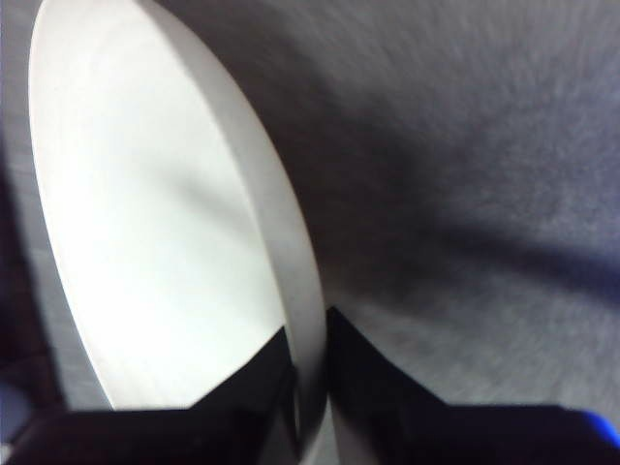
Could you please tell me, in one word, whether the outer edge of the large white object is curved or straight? Curved.
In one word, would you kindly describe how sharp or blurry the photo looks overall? Blurry.
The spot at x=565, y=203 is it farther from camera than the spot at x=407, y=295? no
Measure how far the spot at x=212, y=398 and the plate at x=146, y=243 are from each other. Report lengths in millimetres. 136 mm
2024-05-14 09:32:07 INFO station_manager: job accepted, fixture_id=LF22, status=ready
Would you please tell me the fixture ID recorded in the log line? The fixture ID recorded in the log line is LF22.
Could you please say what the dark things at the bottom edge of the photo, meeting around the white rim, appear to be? They appear to be the fingers of the gripper.
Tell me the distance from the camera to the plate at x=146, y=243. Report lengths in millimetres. 202 mm
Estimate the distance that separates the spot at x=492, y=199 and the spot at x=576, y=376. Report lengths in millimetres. 62 mm
